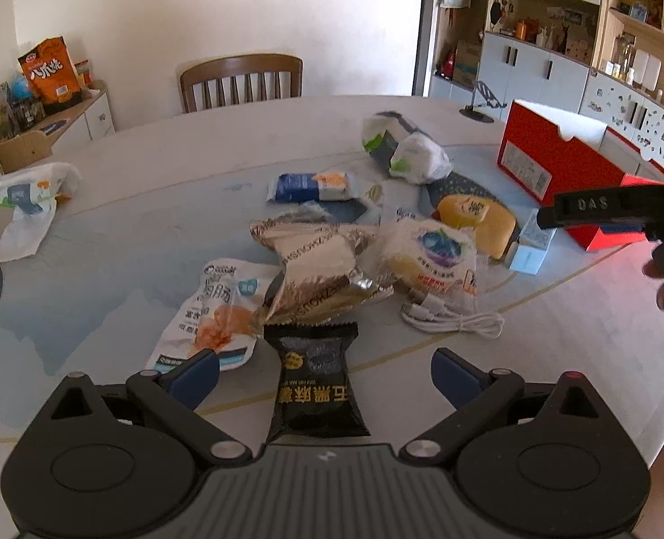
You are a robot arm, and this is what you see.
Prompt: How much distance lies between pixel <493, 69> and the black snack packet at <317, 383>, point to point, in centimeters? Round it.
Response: 270 cm

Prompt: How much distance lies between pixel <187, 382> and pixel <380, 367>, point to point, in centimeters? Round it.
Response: 14 cm

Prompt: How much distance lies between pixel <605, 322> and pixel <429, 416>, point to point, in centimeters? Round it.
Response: 21 cm

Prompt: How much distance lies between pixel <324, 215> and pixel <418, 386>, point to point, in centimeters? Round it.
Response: 16 cm

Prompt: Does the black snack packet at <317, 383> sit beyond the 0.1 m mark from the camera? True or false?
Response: True

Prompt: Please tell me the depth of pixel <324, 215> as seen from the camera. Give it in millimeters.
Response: 277 mm

